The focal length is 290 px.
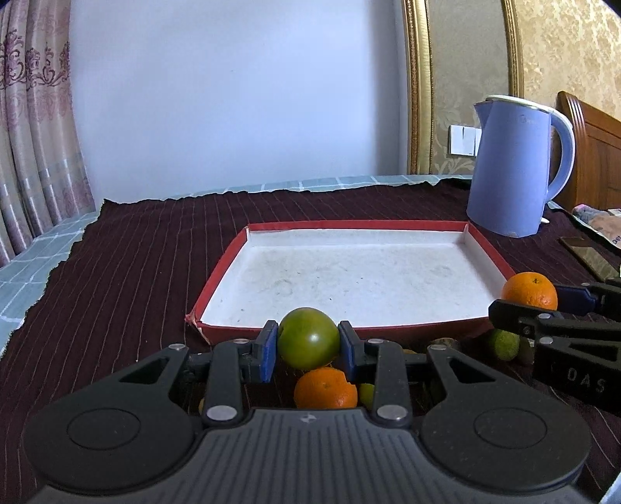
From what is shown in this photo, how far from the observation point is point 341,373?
191 millimetres

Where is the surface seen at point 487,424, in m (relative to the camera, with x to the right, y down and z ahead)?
(0.041, 0.038, 0.049)

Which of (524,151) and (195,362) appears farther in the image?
(524,151)

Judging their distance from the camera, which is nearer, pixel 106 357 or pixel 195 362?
pixel 195 362

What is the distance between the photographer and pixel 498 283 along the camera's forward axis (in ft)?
0.926

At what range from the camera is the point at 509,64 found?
589 millimetres

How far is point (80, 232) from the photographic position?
532 millimetres

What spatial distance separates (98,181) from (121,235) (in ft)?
2.337

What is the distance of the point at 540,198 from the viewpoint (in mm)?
374

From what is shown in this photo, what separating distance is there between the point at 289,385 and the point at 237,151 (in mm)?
839

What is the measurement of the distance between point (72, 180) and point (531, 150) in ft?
4.717

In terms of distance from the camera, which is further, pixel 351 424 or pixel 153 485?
pixel 351 424

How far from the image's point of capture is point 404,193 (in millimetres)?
574

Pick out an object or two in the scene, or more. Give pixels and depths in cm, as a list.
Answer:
- small green lime [504,344]: 19.0 cm
- shallow red tray [491,248]: 30.9 cm
- dark striped cloth [128,271]: 36.7 cm
- green tomato [308,338]: 13.1 cm

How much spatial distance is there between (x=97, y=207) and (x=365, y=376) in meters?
1.288

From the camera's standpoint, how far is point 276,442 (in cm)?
5.1

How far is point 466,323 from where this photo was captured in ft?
0.704

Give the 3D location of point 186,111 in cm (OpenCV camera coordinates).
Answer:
(-40.0, -48.4, 81.3)
